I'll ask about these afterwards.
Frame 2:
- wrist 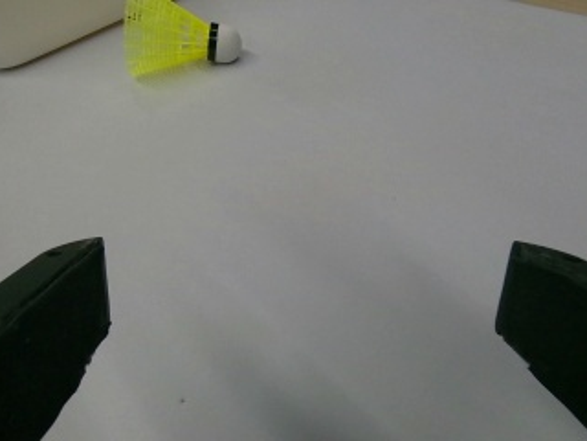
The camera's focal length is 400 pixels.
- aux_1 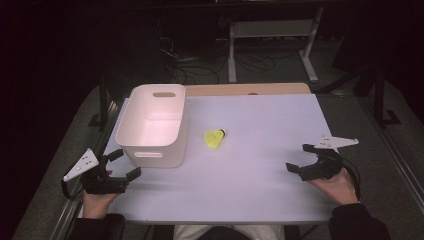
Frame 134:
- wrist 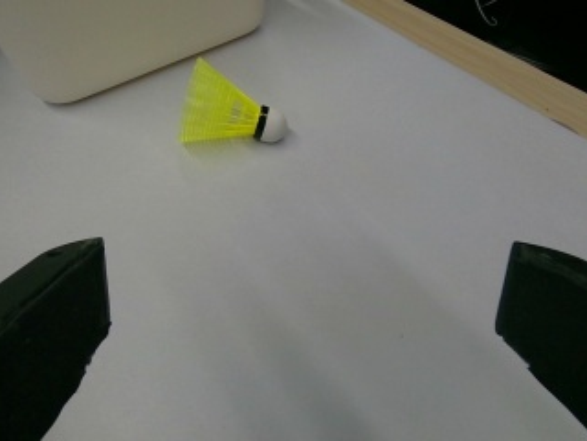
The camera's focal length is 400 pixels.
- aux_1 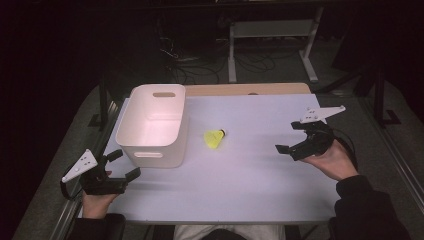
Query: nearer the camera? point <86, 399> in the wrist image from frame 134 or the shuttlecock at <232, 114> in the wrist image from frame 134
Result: Point <86, 399> in the wrist image from frame 134.
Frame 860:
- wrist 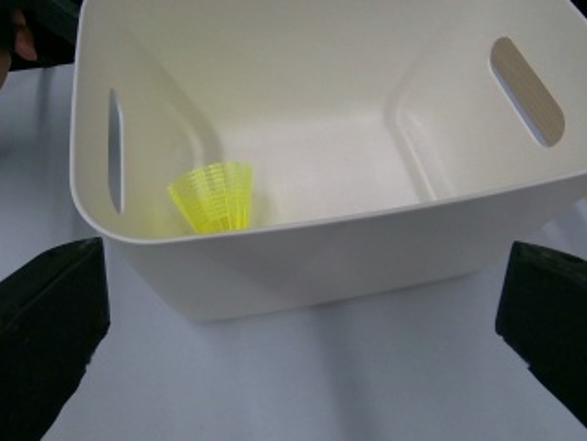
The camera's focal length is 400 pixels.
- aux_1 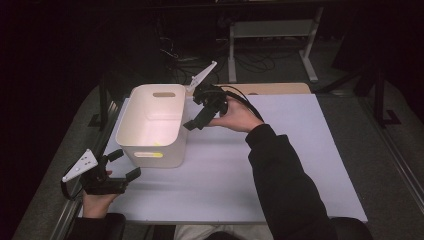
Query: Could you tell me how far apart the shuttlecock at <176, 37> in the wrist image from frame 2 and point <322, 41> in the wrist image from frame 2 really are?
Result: 4.4 inches.
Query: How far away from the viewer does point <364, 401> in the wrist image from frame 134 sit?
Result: 8.3 inches.
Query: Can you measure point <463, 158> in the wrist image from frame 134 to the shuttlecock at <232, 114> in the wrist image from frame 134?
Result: 7.2 inches.
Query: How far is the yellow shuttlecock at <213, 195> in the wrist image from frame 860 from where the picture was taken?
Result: 10.6 inches.
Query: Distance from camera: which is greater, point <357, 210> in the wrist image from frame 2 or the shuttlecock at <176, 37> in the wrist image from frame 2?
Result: The shuttlecock at <176, 37> in the wrist image from frame 2.
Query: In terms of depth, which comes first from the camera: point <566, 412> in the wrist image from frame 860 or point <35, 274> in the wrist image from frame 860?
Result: Point <35, 274> in the wrist image from frame 860.
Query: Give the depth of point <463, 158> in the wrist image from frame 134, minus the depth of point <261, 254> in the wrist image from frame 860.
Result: 6.0 inches.
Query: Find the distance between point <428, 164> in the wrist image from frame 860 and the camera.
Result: 13.6 inches.
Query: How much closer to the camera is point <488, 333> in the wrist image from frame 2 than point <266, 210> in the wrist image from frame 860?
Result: 6.5 inches.
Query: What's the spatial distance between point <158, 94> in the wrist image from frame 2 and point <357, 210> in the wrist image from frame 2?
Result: 6.9 inches.
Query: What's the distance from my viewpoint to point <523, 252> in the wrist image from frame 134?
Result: 3.1 inches.
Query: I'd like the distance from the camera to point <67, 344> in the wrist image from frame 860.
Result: 2.7 inches.
